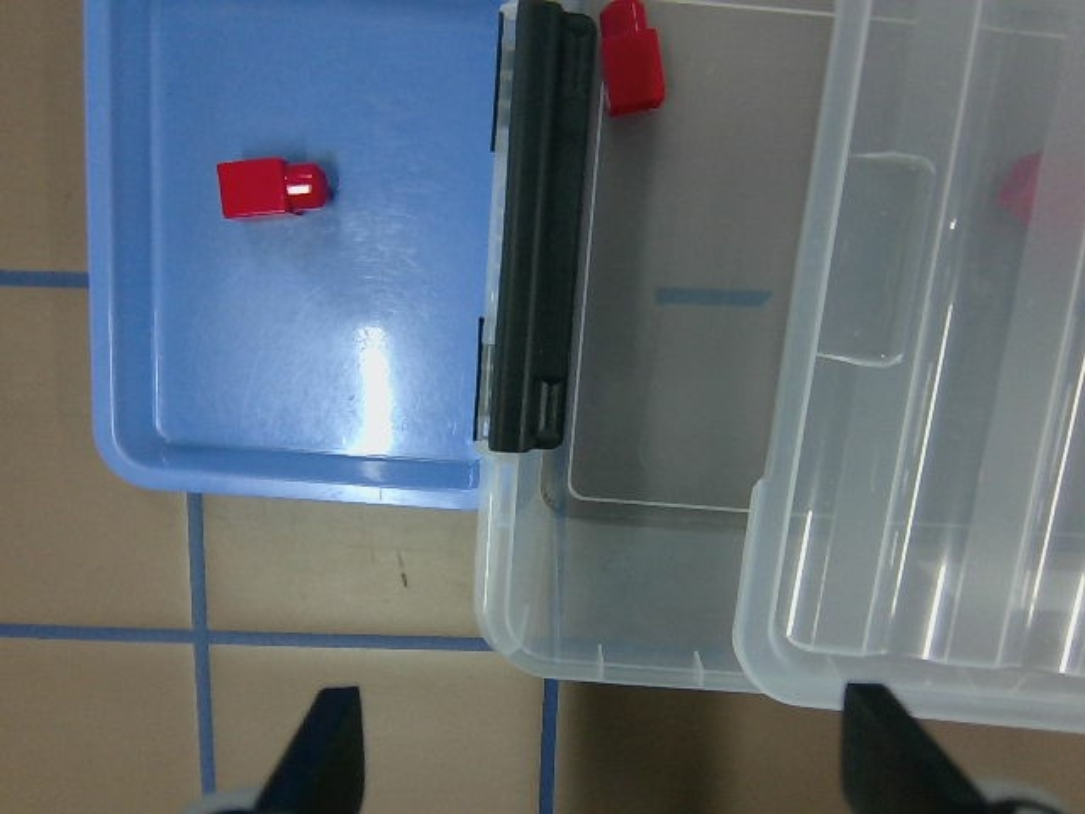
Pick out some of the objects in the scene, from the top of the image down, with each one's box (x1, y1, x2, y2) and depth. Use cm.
- blue plastic tray: [85, 0, 497, 507]; 50.0 cm
- red plastic block: [600, 0, 666, 117]; 43.9 cm
- black plastic bar: [488, 0, 597, 453]; 30.9 cm
- clear plastic container: [478, 2, 831, 689]; 52.3 cm
- red plastic block: [217, 158, 329, 219]; 45.2 cm

